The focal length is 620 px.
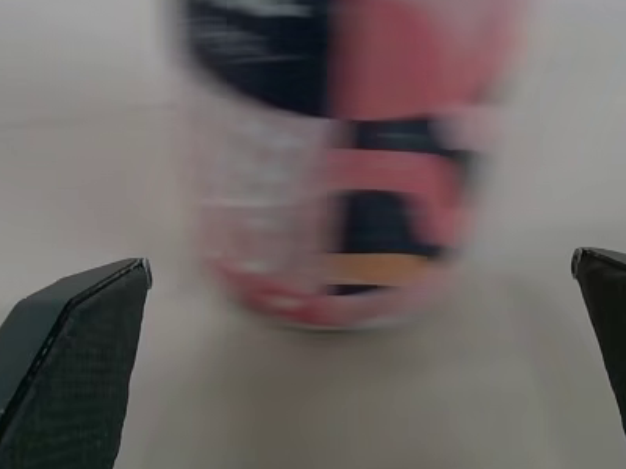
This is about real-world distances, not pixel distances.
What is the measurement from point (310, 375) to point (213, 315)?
0.078ft

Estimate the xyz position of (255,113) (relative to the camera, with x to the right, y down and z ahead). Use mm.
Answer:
(-9, -20, 101)

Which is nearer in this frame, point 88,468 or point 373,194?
point 88,468

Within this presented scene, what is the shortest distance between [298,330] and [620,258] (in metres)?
0.062

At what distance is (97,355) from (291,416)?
0.039m

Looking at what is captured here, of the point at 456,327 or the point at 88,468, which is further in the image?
the point at 456,327

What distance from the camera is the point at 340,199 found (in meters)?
0.107

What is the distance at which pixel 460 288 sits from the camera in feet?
0.424

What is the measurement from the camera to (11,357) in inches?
2.63

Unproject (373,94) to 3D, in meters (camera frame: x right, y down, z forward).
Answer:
(0.009, -0.022, 0.094)

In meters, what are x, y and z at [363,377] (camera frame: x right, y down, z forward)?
(0.010, 0.027, 0.115)

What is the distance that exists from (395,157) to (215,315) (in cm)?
4.9

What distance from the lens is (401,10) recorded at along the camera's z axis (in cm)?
8.4

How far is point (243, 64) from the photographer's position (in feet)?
0.320

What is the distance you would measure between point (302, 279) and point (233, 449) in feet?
0.112

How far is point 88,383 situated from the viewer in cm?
7.7

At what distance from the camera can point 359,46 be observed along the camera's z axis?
0.089 meters

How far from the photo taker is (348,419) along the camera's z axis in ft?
0.354

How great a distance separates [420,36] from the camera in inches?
3.44

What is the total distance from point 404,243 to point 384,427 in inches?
1.31
